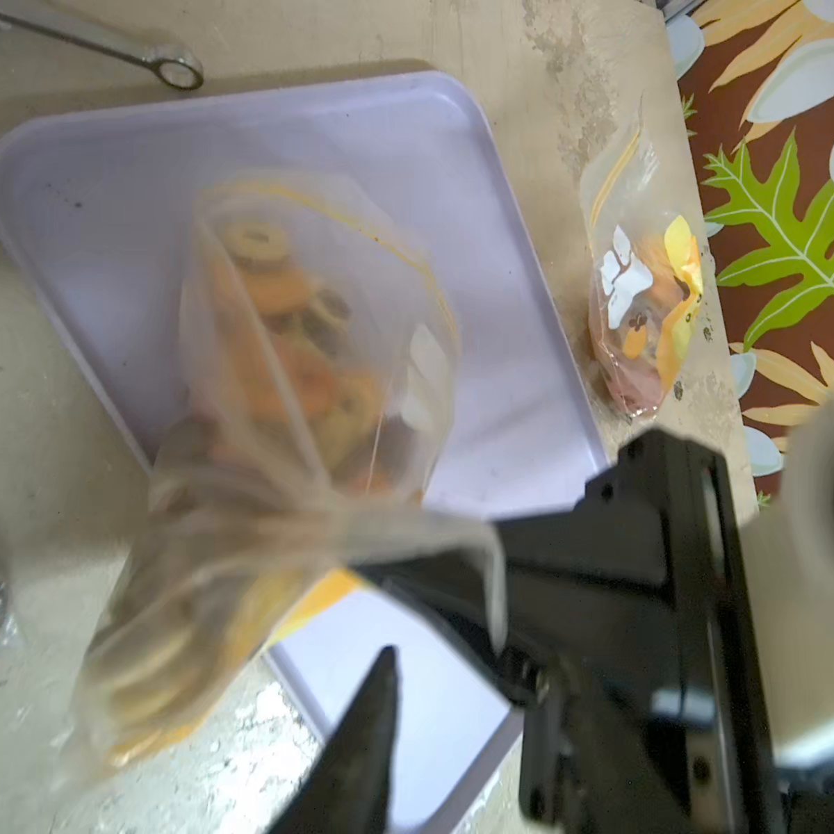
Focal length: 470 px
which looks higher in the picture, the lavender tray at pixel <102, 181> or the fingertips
The lavender tray at pixel <102, 181> is higher in the picture.

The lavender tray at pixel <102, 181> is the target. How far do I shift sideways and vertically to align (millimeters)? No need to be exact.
Correction is 158 mm left and 80 mm up.

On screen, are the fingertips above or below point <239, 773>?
In the photo, the fingertips are above point <239, 773>.

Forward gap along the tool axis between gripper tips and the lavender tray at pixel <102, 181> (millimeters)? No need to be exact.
Approximately 154 mm.

